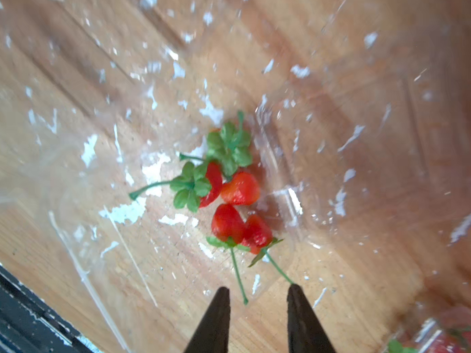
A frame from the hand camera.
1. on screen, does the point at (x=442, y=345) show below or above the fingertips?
below
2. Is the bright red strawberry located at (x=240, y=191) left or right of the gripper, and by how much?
1.3 centimetres left
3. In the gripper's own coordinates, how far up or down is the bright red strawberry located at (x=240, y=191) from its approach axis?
1.6 centimetres up
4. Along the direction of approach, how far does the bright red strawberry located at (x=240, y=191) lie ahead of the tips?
about 5.6 centimetres
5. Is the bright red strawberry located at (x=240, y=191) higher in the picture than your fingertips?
yes
